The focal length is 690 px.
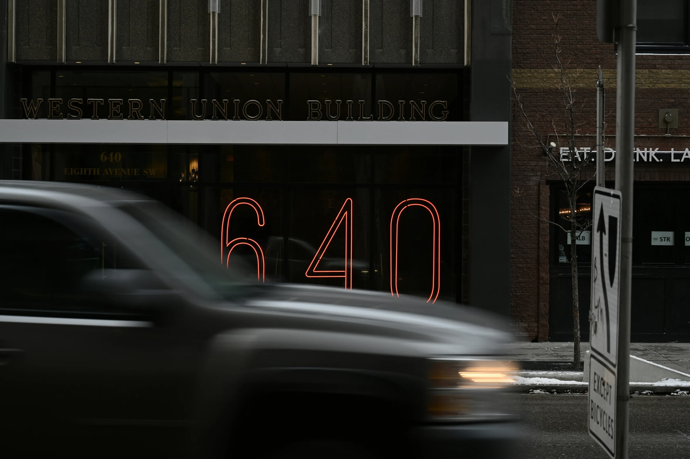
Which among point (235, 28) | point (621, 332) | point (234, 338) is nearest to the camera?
point (234, 338)

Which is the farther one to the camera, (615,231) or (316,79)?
(316,79)

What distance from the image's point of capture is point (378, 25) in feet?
43.9

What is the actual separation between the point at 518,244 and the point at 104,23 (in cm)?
921

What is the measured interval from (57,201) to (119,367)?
3.05 ft

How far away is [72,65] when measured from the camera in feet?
44.8

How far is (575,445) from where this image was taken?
649cm

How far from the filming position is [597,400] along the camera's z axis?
4090mm

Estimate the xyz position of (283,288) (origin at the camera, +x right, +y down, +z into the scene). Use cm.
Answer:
(-38, 36, 422)

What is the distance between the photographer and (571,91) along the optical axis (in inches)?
534

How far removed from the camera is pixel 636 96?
1371 centimetres

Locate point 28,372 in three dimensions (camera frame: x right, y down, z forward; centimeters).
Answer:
(-148, 67, 321)

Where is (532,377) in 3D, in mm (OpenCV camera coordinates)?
(2672, 2114, 9789)

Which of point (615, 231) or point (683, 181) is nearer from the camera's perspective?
point (615, 231)

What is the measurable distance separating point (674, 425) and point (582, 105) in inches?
311

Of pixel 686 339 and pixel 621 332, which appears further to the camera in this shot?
pixel 686 339

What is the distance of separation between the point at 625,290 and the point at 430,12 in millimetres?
10547

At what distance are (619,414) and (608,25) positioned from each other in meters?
2.31

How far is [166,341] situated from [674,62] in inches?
529

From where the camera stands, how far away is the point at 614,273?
3.76 m

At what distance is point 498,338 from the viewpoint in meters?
3.70

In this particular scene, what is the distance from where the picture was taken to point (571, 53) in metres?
13.8

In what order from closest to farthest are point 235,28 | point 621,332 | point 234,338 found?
point 234,338, point 621,332, point 235,28
